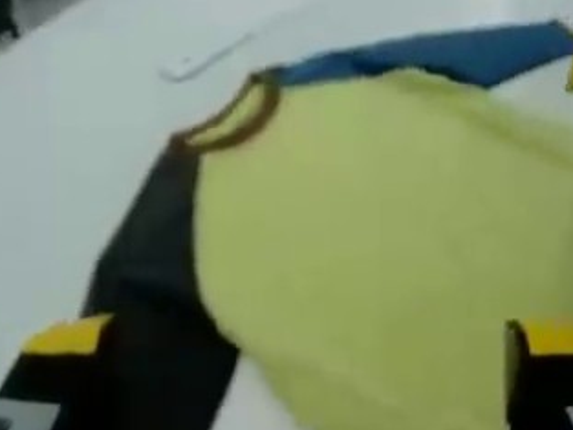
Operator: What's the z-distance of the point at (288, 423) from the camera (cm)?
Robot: Its depth is about 21.8cm.
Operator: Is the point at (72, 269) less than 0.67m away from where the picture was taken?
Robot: Yes.
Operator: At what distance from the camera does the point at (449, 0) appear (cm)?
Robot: Around 49.4cm.
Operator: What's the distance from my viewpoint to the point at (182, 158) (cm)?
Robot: Depth: 36.2cm.
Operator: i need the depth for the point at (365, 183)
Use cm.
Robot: I'd say 31.4cm.
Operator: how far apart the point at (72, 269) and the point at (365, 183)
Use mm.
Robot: ~266mm
